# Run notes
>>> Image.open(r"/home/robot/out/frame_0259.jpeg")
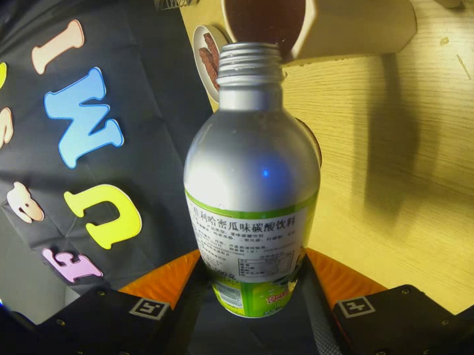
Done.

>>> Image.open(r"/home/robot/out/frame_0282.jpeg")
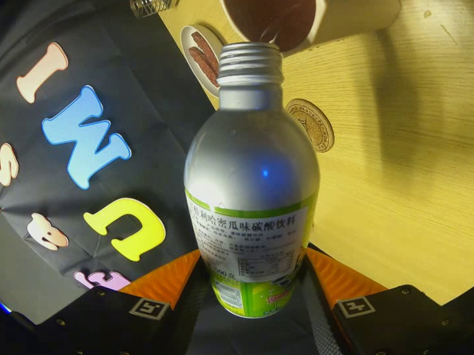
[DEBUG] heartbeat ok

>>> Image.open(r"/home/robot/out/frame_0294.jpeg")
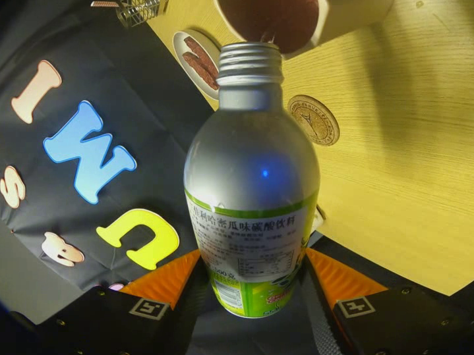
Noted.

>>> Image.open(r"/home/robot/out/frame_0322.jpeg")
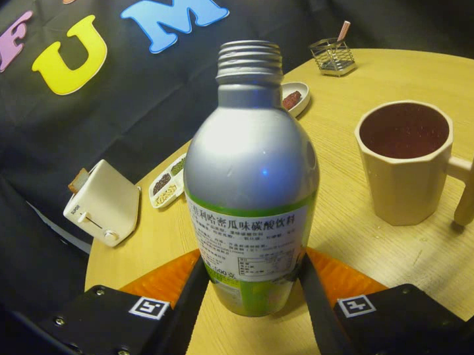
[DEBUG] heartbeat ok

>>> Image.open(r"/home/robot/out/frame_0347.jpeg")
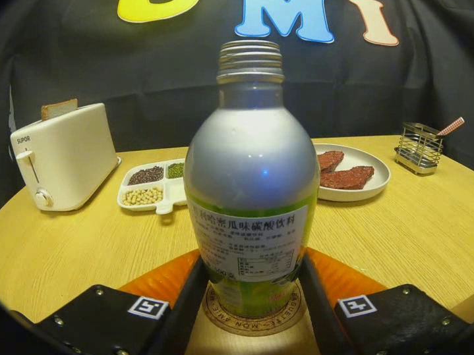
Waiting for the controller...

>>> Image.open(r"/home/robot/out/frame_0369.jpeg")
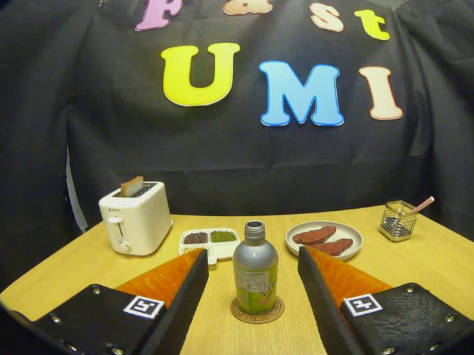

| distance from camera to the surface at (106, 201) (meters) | 0.435 |
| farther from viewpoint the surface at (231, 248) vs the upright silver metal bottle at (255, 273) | surface at (231, 248) |
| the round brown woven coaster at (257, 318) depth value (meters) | 0.282 |
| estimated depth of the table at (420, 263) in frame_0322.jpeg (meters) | 0.132 |
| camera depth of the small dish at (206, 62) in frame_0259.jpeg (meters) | 0.420 |
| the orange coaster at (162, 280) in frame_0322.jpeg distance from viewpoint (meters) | 0.102 |
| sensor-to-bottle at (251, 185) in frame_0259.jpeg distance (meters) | 0.076 |
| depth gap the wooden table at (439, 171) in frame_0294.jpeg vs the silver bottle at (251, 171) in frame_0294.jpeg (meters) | 0.103 |
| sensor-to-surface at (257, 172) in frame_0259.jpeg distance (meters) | 0.076 |
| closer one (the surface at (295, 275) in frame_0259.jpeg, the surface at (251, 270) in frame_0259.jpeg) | surface at (251, 270) in frame_0259.jpeg |
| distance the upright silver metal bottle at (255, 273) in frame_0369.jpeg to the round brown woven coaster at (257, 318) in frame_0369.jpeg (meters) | 0.135 |
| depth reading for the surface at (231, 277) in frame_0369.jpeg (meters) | 0.408 |
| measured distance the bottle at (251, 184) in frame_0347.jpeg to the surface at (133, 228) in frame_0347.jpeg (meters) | 0.248 |
